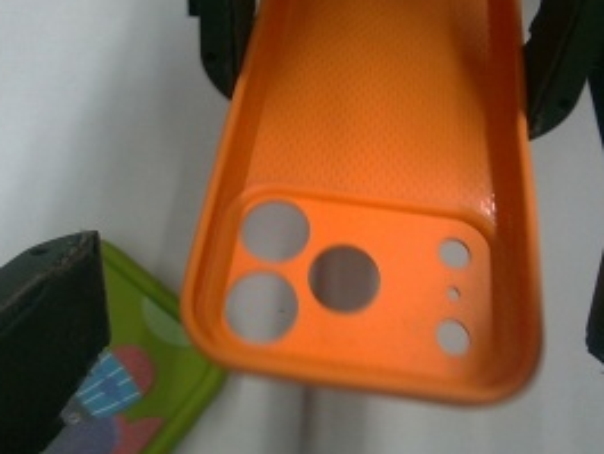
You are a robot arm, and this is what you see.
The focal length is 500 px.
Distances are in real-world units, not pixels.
Measure the straight-line distance from the point at (388, 151) to the point at (217, 359).

Around 7.0 cm.

Could you work out the distance between the point at (147, 208) and the point at (570, 58)?

My estimate is 14.9 cm.

When you look at this picture and think about how far things are from the camera, which would you say is nearer, the point at (570, 58) or the point at (147, 208)?

It's the point at (570, 58).

Which of these two is further from the camera: the point at (83, 277), the point at (388, 151)?

The point at (388, 151) is further away.

Please identify which of the point at (69, 277) and the point at (523, 386) is nearest the camera.

The point at (69, 277) is nearer.

Report the point-to-point distance between the point at (69, 277) and the point at (523, 386).

Roughly 8.9 cm.

Please report the distance between the lens and the point at (217, 359).

It's roughly 10.6 cm from the lens.

